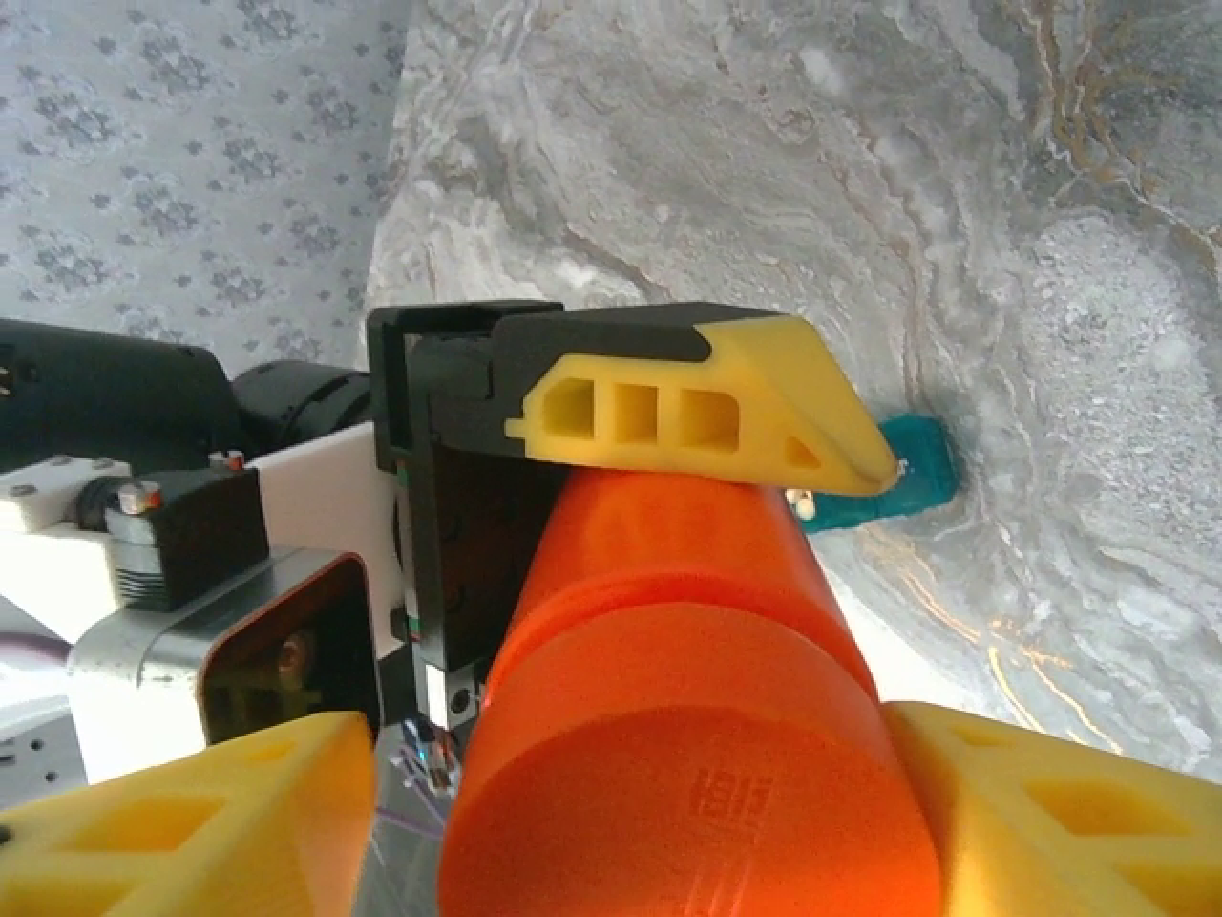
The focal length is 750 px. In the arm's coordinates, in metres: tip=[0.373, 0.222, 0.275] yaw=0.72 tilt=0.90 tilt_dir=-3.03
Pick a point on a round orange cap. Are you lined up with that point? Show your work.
Round orange cap: pixel (669, 803)
Where the gripper would land if it went straight down: (622, 741)
Offset right in the image ≈ 0.018 m
Offset up in the image ≈ 0.001 m
Image right, in the arm's axes = (cos(yaw), sin(yaw)) = (cos(0.72), sin(0.72)) = (0.752, 0.659)
Image up, in the arm's axes = (-sin(yaw), cos(yaw)) = (-0.659, 0.752)
Move = offset right × image right + offset up × image up = 0.018 × (0.752, 0.659) + 0.001 × (-0.659, 0.752) = (0.013, 0.013) m
Goal = tip + move = (0.373, 0.222) + (0.013, 0.013) = (0.386, 0.235) m
Distance to move = √(0.013² + 0.013²) = 0.018 m
Lined up (within 0.02 m)? 0.018 < 0.02, so yes
